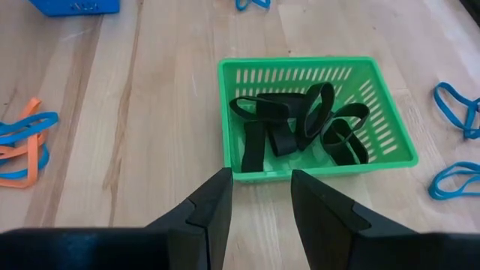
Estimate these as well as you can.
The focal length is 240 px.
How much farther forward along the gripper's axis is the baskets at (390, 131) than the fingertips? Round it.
10 centimetres
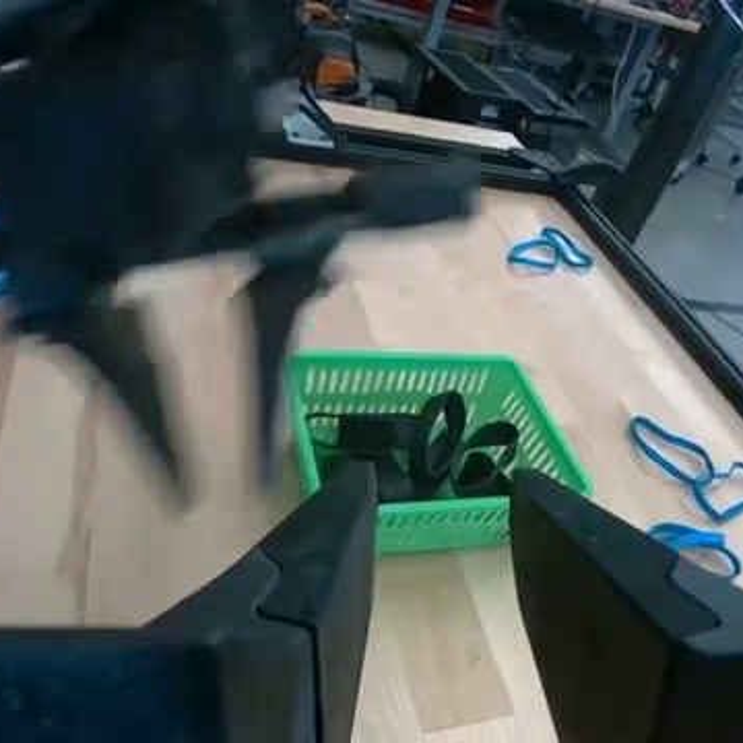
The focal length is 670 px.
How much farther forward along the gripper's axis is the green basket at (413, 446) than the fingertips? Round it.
25 centimetres
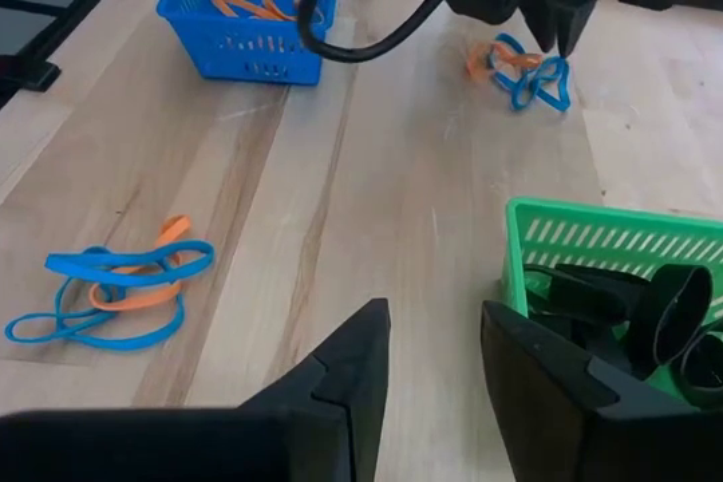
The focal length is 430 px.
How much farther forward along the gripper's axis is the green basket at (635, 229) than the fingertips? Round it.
12 centimetres
